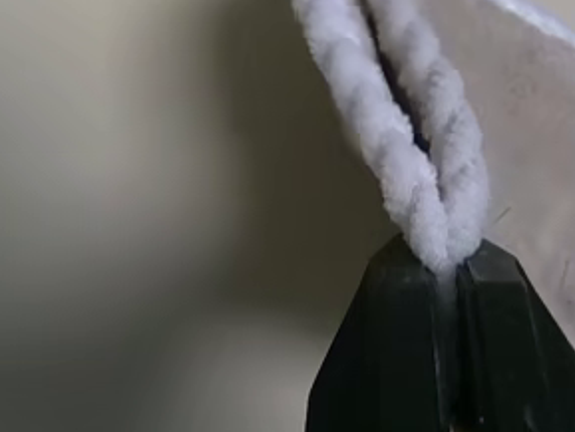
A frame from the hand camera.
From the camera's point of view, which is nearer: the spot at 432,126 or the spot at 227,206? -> the spot at 432,126
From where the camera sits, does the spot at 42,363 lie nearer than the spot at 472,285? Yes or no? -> no
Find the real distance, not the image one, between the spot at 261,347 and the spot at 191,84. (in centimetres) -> around 6.7 cm
